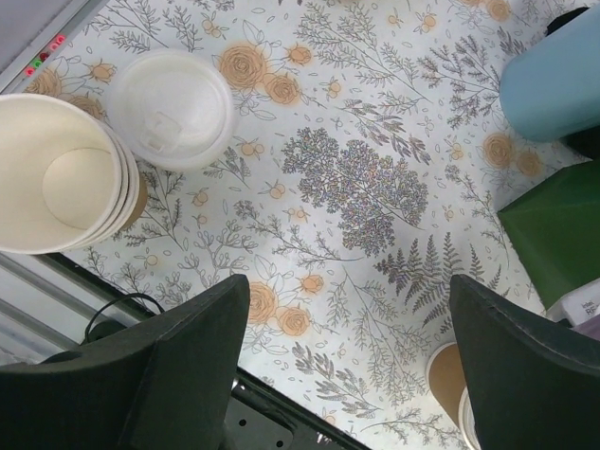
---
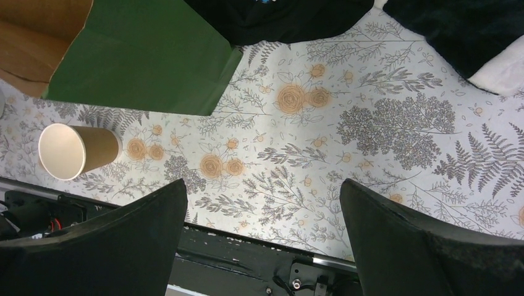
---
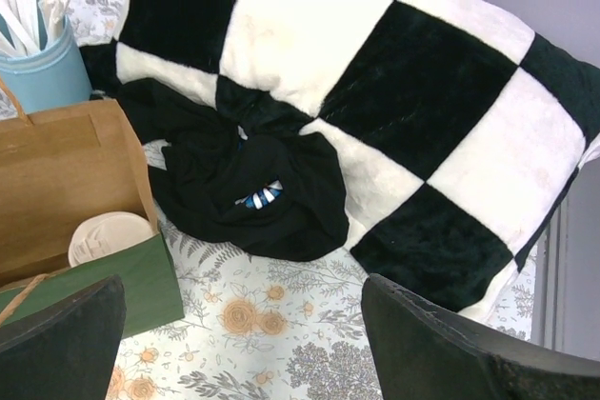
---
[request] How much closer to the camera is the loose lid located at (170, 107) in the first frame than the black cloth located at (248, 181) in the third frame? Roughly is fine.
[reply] 15 centimetres
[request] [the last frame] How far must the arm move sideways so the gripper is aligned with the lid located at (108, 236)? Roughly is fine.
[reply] 13 centimetres to the left
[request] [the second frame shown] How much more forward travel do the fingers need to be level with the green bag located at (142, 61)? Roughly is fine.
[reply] 12 centimetres
